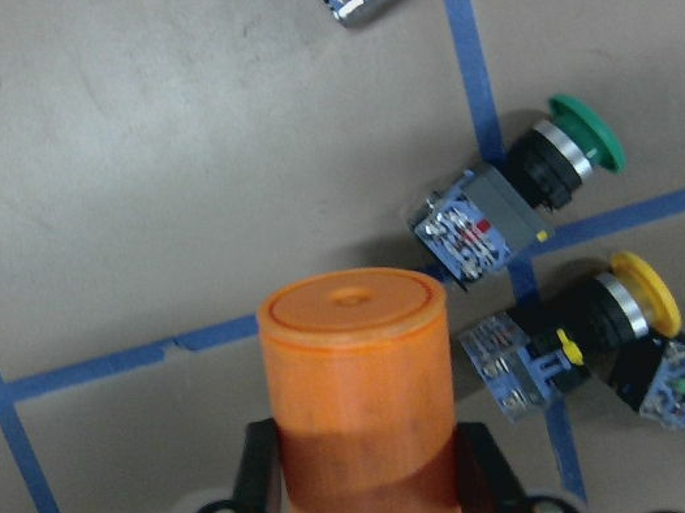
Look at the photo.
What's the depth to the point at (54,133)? approximately 0.242 metres
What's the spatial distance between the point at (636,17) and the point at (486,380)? approximately 0.155 metres
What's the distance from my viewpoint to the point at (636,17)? approximately 0.240 metres
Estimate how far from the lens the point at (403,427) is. approximately 0.133 metres
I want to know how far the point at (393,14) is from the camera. approximately 0.237 metres
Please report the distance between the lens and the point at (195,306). approximately 0.261 metres
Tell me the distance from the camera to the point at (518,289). approximately 0.266 metres
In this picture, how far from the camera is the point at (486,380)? approximately 0.242 metres
